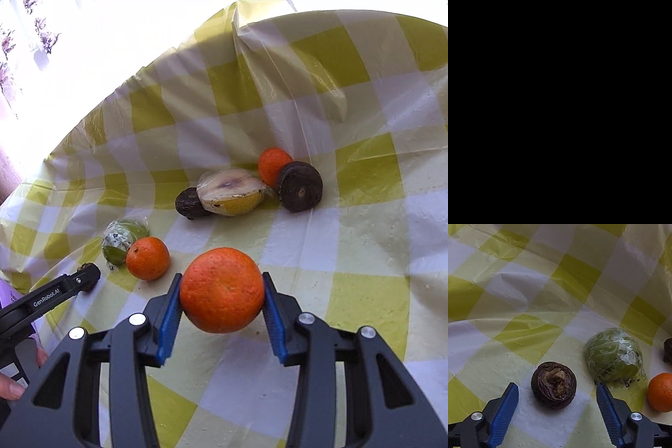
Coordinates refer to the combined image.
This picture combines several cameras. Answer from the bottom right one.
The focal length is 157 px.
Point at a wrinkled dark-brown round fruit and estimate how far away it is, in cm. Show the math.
Position in the image: (554, 385)
Opposite edges: (531, 379), (575, 391)
Apparent size = √((575 − 531)² + (391 − 379)²) = 46 px
Real size ≈ 3.6 cm
Depth = focal length × real size ÷ apparent size = 157 × 3.6 ÷ 46 = 12.3 cm
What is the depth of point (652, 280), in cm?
16.6
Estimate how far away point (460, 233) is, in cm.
15.2
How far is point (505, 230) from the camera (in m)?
0.180
